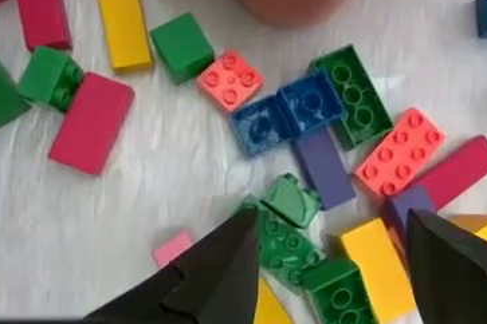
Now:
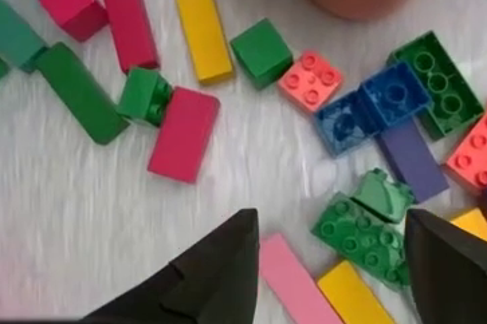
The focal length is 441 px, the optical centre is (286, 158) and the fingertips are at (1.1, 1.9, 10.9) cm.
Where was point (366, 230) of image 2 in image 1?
[273, 234]
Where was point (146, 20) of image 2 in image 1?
out of view
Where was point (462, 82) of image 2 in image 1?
[375, 96]
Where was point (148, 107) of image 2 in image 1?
[54, 91]
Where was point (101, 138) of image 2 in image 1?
out of view
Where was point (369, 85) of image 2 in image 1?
[287, 90]
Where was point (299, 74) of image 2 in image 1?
[219, 72]
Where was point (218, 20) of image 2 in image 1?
[139, 8]
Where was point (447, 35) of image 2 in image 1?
[365, 50]
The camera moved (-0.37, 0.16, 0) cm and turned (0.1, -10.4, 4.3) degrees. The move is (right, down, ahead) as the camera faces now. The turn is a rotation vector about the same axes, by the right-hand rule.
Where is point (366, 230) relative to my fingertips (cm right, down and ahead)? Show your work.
In image 1: (273, 234)
Lens distortion: small
Without the rotation = (273, 234) rotated by (-0.1, 10.4, -4.3) degrees = (359, 233)
Parallax in x = 359 − 366 = -7 px, too small to triangulate
Depth by eye ≈ 26.9 cm
Right of the camera = (x − centre x) × depth ÷ focal length = (366 − 286) × 26.9 ÷ 441 = 4.9 cm
Down from the camera = (y − centre y) × depth ÷ focal length = (230 − 158) × 26.9 ÷ 441 = 4.4 cm
From the fingertips = (right, down, depth) − fingertips = (4.9, 4.4, 26.9) − (1.1, 1.9, 10.9) = (3.8, 2.5, 16.0) cm
If I closed now, would that point be between the fingertips? no
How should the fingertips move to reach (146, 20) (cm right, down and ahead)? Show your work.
In image 1: out of view, so can't triangulate
Depth by eye ≈ 30.4 cm
Right of the camera = (x − centre x) × depth ÷ focal length = (146 − 286) × 30.4 ÷ 441 = -9.7 cm
Down from the camera = (y − centre y) × depth ÷ focal length = (20 − 158) × 30.4 ÷ 441 = -9.5 cm
From the fingertips = (right, down, depth) − fingertips = (-9.7, -9.5, 30.4) − (1.1, 1.9, 10.9) = (-10.8, -11.4, 19.5) cm
If I closed now, would that point be between the fingertips? no
